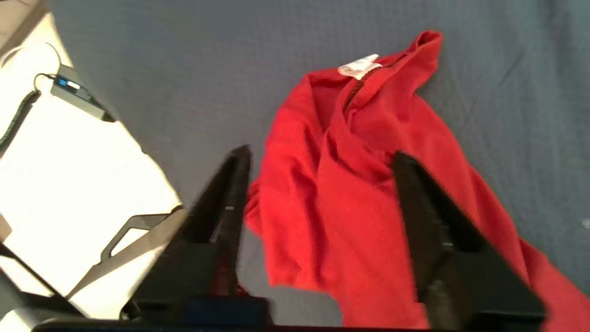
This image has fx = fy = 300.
The straight-line distance between the white neck tag at column 358, row 66 and the surface at column 20, row 170 is 164 cm.
Behind the surface at column 217, row 123, at a greater camera distance, sits the surface at column 20, row 170, by 101 cm.
In this photo, of the surface at column 53, row 195 and the white neck tag at column 358, row 66, the one closer to the camera is the white neck tag at column 358, row 66.
Relative to the camera, the surface at column 22, row 80 sits at a depth of 127 cm.
The distance from the camera to the surface at column 571, row 123 comes out to 21 cm.
The surface at column 515, row 172 is at a depth of 22 cm.
A straight line from the surface at column 217, row 123 to the surface at column 571, row 123 would be 28 cm long.
The range from the camera to the surface at column 505, row 113 is 22 cm.
